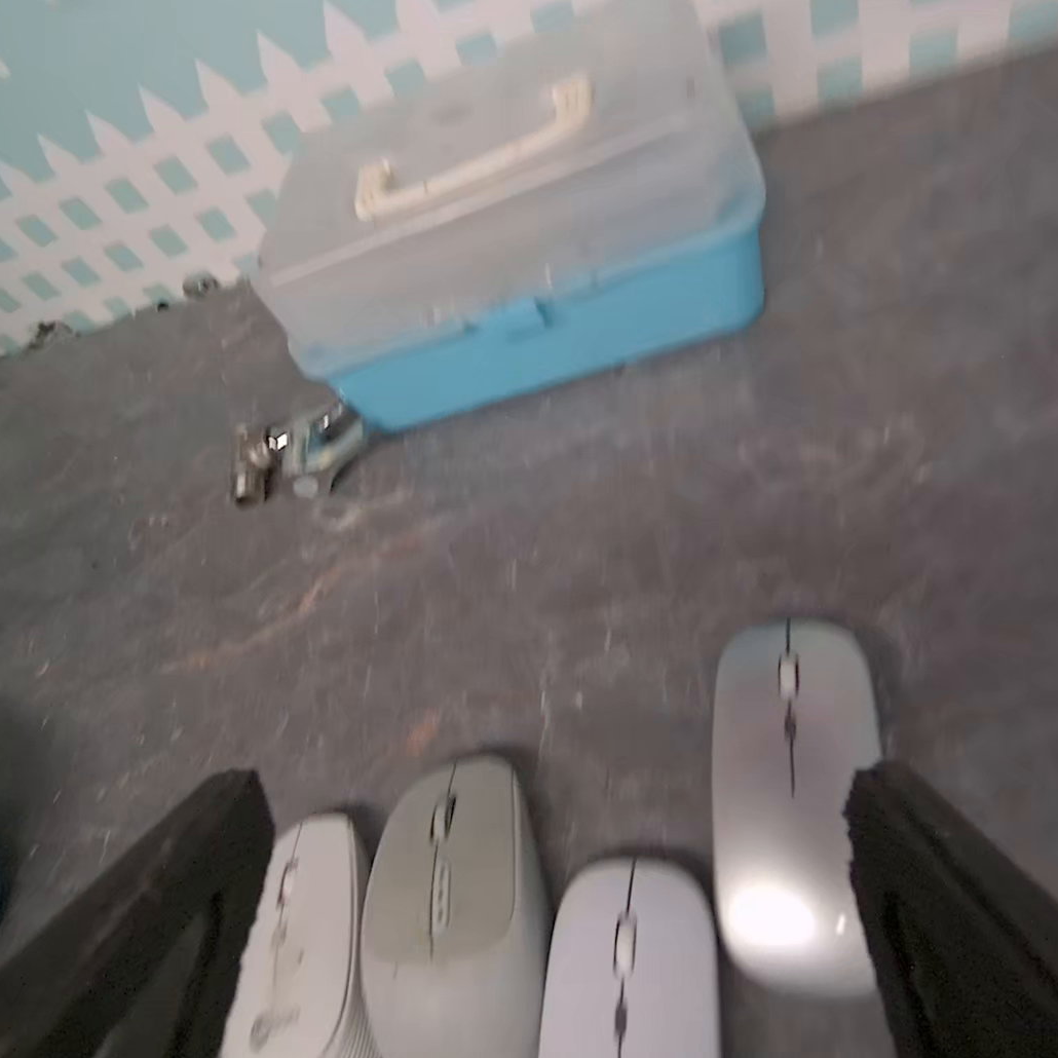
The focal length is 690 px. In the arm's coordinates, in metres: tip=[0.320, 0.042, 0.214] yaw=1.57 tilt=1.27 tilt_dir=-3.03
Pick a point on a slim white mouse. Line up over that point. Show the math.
Slim white mouse: pixel (626, 966)
Spot straight below the gripper: (761, 1032)
Error right in the picture ≈ -0.038 m
Error up in the picture ≈ 0.014 m
Picture right, in the arm's axes = (cos(yaw), sin(yaw)) = (cos(1.57), sin(1.57)) = (0.001, 1.000)
Picture up, in the arm's axes = (-sin(yaw), cos(yaw)) = (-1.000, 0.001)
Move = error right · picture right + error up · picture up = -0.038 · (0.001, 1.000) + 0.014 · (-1.000, 0.001) = (-0.014, -0.038) m
New position = tip + move = (0.320, 0.042) + (-0.014, -0.038) = (0.306, 0.004) m
Distance to move = √((-0.014)² + (-0.038)²) = 0.040 m
Lined up to begin with (within 0.02 m)? 0.040 ≥ 0.02, so no
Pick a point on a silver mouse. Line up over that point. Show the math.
Silver mouse: pixel (792, 796)
Spot straight below the gripper: (761, 1032)
Error right in the picture ≈ 0.026 m
Error up in the picture ≈ 0.054 m
Picture right, in the arm's axes = (cos(yaw), sin(yaw)) = (cos(1.57), sin(1.57)) = (0.001, 1.000)
Picture up, in the arm's axes = (-sin(yaw), cos(yaw)) = (-1.000, 0.001)
Move = error right · picture right + error up · picture up = 0.026 · (0.001, 1.000) + 0.054 · (-1.000, 0.001) = (-0.054, 0.026) m
New position = tip + move = (0.320, 0.042) + (-0.054, 0.026) = (0.266, 0.068) m
Distance to move = √((-0.054)² + 0.026²) = 0.060 m
Lined up to begin with (within 0.02 m)? 0.060 ≥ 0.02, so no
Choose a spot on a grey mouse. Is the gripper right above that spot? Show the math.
Grey mouse: pixel (450, 894)
Spot straight below the gripper: (761, 1032)
Error right in the picture ≈ -0.097 m
Error up in the picture ≈ 0.034 m
Picture right, in the arm's axes = (cos(yaw), sin(yaw)) = (cos(1.57), sin(1.57)) = (0.001, 1.000)
Picture up, in the arm's axes = (-sin(yaw), cos(yaw)) = (-1.000, 0.001)
Move = error right · picture right + error up · picture up = -0.097 · (0.001, 1.000) + 0.034 · (-1.000, 0.001) = (-0.034, -0.097) m
New position = tip + move = (0.320, 0.042) + (-0.034, -0.097) = (0.286, -0.055) m
Distance to move = √((-0.034)² + (-0.097)²) = 0.103 m
Lined up (within 0.02 m)? 0.103 ≥ 0.02, so no
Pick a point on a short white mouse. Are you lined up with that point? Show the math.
Short white mouse: pixel (300, 934)
Spot straight below the gripper: (761, 1032)
Error right in the picture ≈ -0.164 m
Error up in the picture ≈ 0.028 m
Picture right, in the arm's axes = (cos(yaw), sin(yaw)) = (cos(1.57), sin(1.57)) = (0.001, 1.000)
Picture up, in the arm's axes = (-sin(yaw), cos(yaw)) = (-1.000, 0.001)
Move = error right · picture right + error up · picture up = -0.164 · (0.001, 1.000) + 0.028 · (-1.000, 0.001) = (-0.028, -0.164) m
New position = tip + move = (0.320, 0.042) + (-0.028, -0.164) = (0.292, -0.122) m
Distance to move = √((-0.028)² + (-0.164)²) = 0.166 m
Lined up (within 0.02 m)? 0.166 ≥ 0.02, so no
